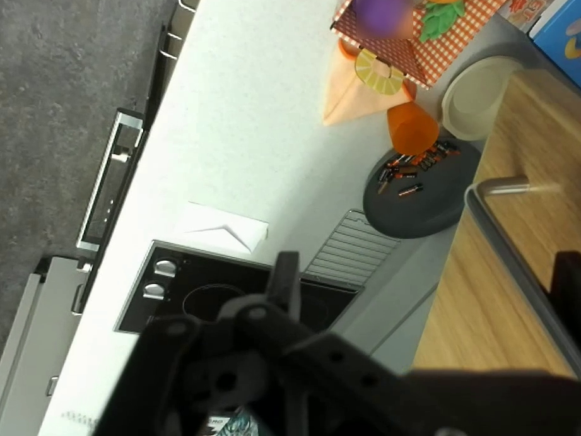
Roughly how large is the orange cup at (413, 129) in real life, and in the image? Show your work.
True span ≈ 8.7 cm
Edges: (406, 102), (420, 152)
Span in pixels = sqrt((420 - 406)^2 + (152 - 102)^2) = 52 px
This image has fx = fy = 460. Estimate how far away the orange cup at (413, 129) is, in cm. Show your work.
Depth = focal length * true span / span in pixels = 460 * 8.7 / 52 = 77.0 cm
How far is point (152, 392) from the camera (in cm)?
8.9
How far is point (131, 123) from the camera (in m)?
1.060
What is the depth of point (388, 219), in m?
0.970
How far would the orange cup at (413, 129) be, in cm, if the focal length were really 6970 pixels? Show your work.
Depth = focal length * true span / span in pixels = 6970 * 8.7 / 52 = 1166.1 cm
